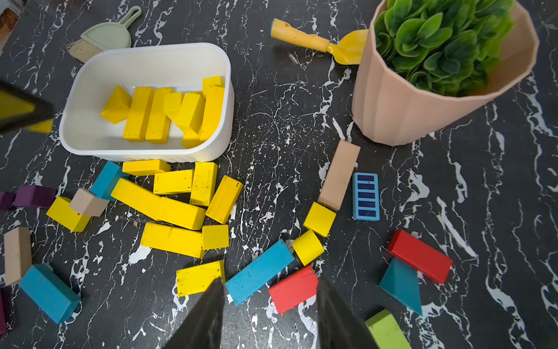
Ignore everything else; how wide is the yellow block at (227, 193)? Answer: Close to 3.1 cm.
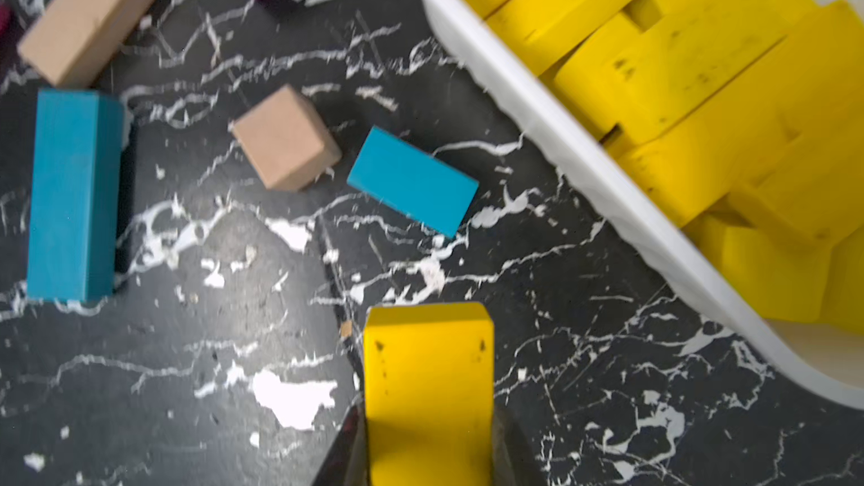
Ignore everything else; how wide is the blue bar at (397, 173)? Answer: Close to 2.5 cm.
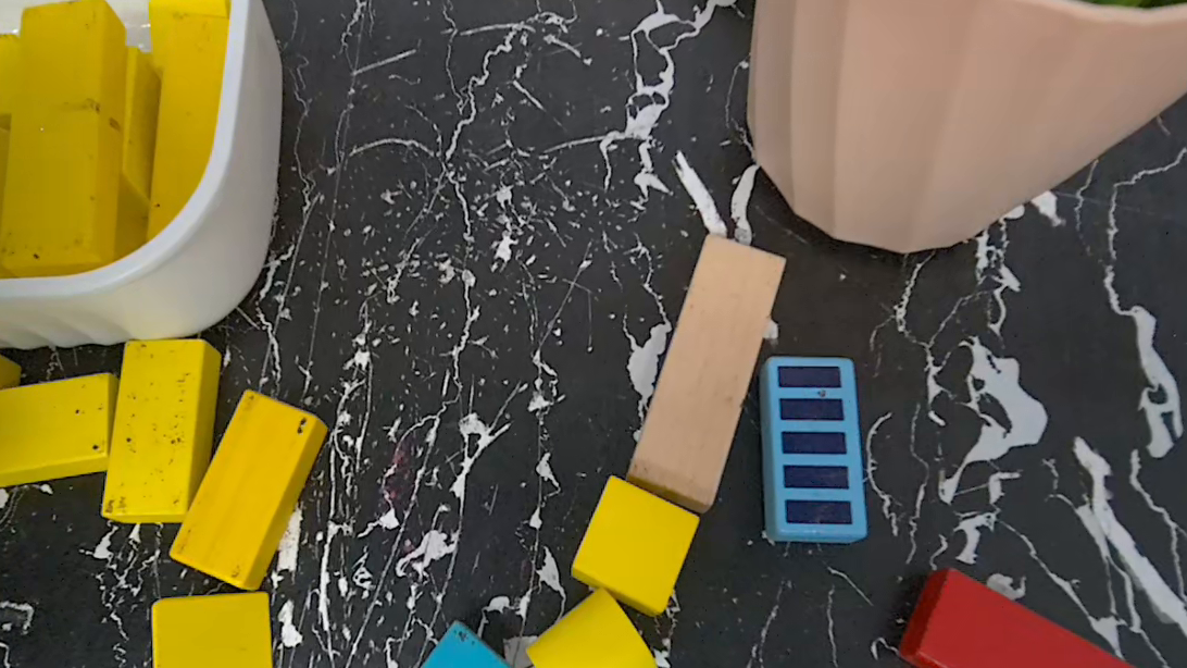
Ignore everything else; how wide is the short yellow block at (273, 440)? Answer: Close to 3.3 cm.
